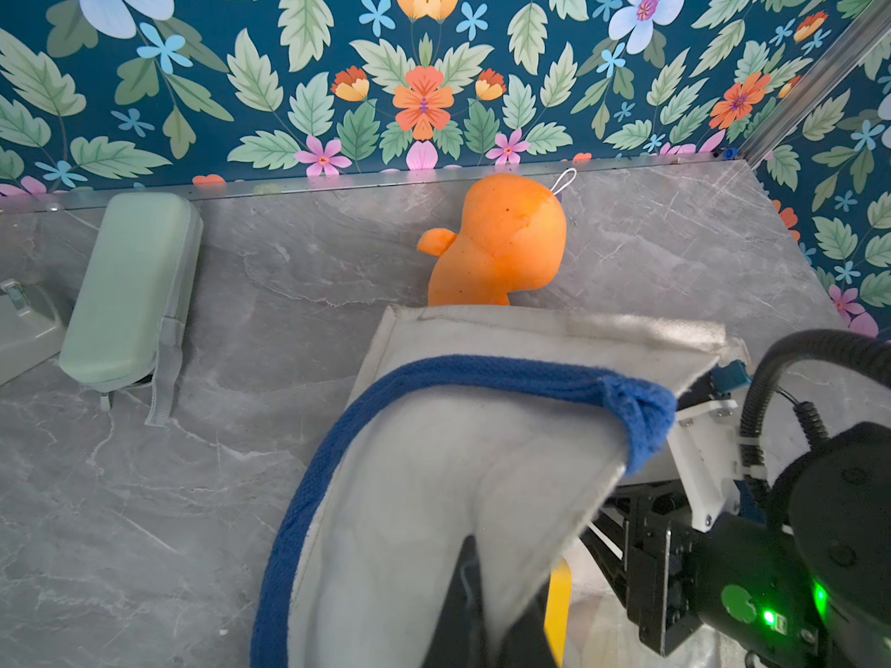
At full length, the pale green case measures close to 189 millimeters.
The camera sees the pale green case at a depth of 325 millimeters.
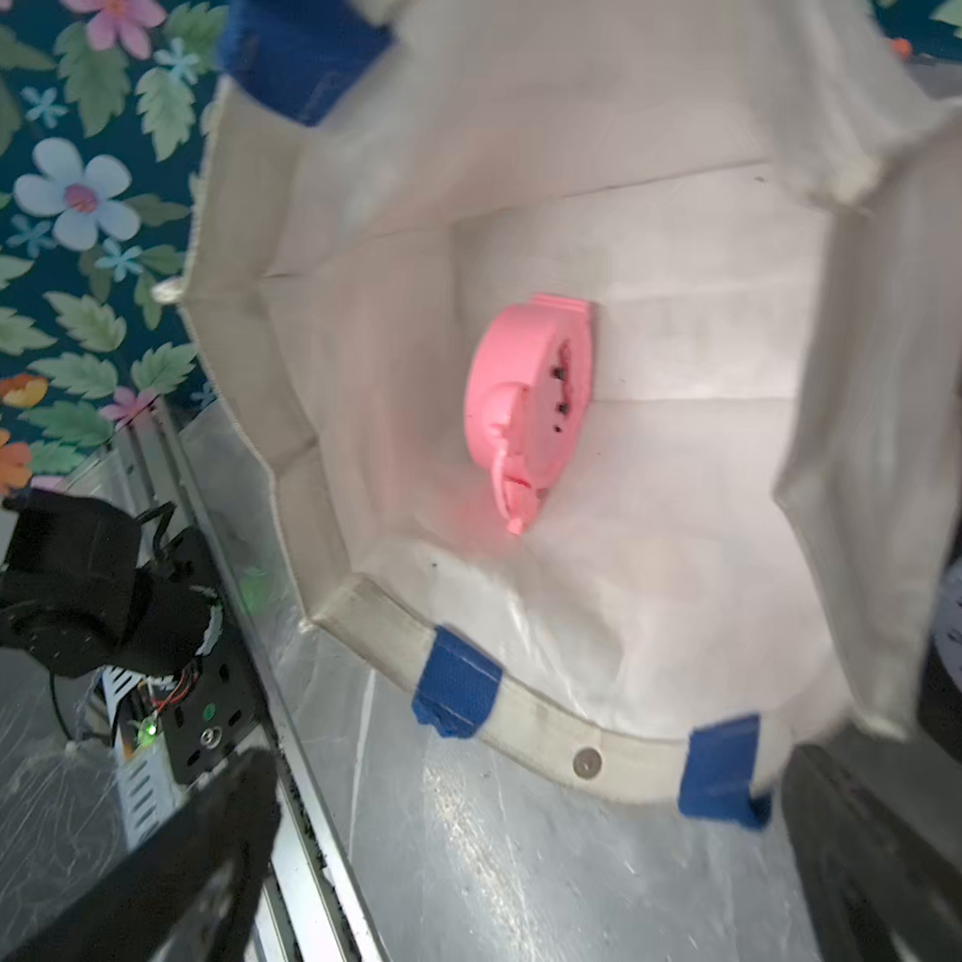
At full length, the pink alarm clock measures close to 128 millimeters.
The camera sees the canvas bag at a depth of 281 millimeters.
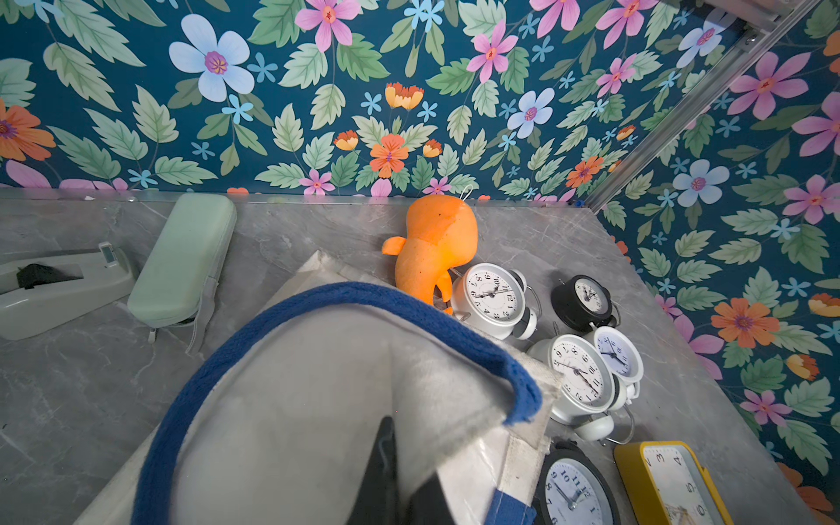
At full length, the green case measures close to 172 millimeters.
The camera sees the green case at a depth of 351 millimeters.
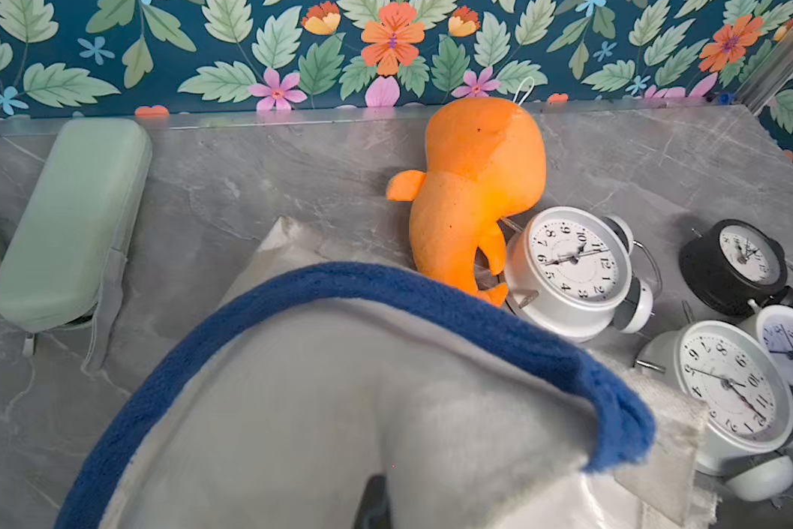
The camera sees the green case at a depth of 383 millimeters.
